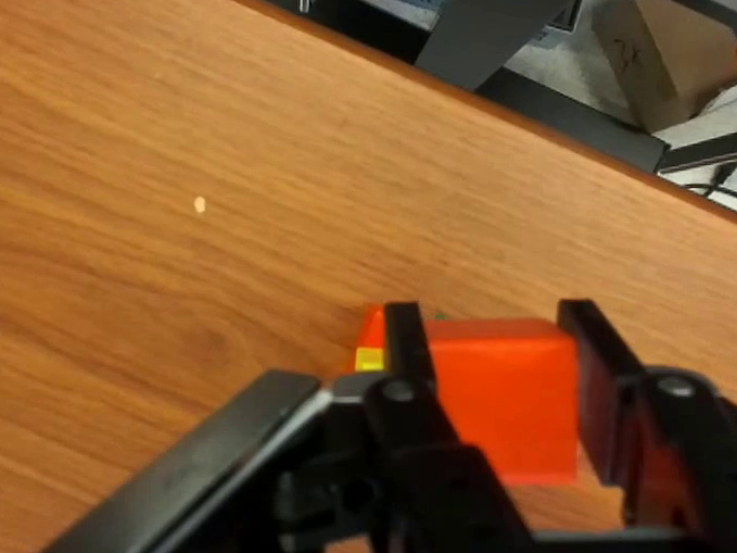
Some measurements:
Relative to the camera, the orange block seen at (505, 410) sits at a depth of 16.5 cm.
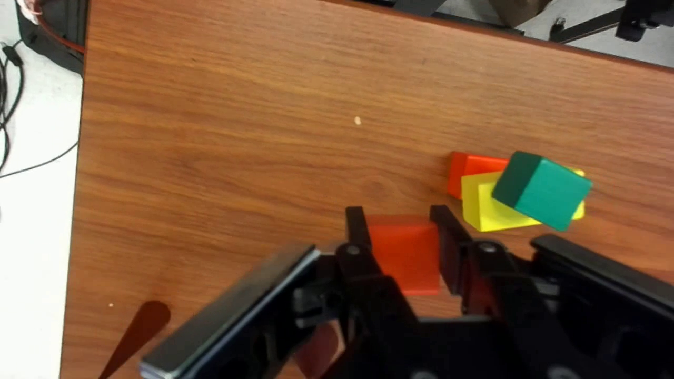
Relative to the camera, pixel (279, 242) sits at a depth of 29.5 cm.
